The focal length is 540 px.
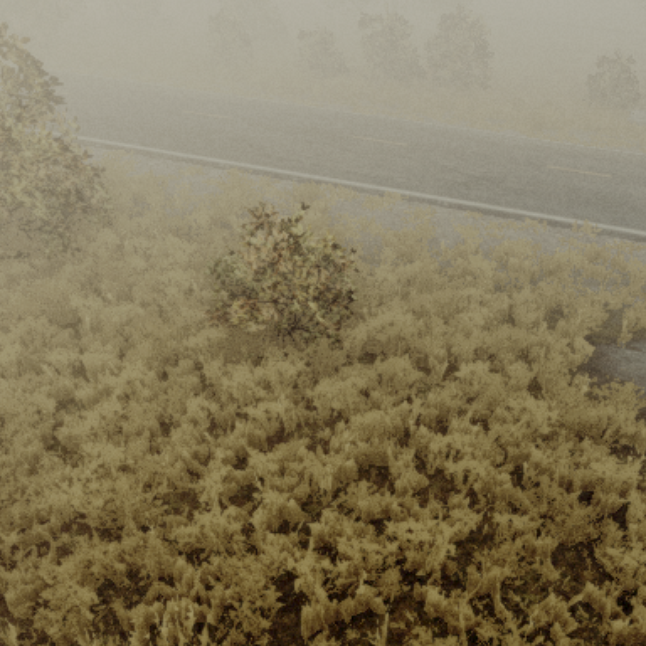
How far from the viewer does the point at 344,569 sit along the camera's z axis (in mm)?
4669

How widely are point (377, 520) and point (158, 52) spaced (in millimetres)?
27150

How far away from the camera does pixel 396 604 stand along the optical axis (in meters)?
4.76

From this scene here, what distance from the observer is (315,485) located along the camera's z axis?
233 inches

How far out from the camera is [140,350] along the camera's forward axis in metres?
7.55

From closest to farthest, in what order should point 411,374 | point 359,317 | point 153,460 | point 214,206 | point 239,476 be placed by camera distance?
point 153,460 → point 239,476 → point 411,374 → point 359,317 → point 214,206

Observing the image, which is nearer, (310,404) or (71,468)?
(71,468)

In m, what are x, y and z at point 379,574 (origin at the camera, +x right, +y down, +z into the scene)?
(0.52, 2.35, 4.71)

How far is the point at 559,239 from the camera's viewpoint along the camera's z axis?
460 inches

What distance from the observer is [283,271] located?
298 inches

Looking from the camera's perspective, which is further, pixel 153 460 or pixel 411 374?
pixel 411 374

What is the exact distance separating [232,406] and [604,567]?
15.4 feet

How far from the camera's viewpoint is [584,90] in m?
26.0

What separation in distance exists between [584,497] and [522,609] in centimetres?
180

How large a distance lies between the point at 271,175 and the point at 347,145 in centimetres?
305

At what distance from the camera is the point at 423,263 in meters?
9.54

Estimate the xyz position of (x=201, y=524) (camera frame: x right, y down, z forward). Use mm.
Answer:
(-1168, 1966, 5171)

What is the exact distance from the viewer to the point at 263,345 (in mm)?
7903

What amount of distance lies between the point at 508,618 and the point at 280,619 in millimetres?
2121

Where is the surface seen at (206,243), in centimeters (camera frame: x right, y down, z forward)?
(-206, -136, 1059)

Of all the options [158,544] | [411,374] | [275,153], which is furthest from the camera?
[275,153]
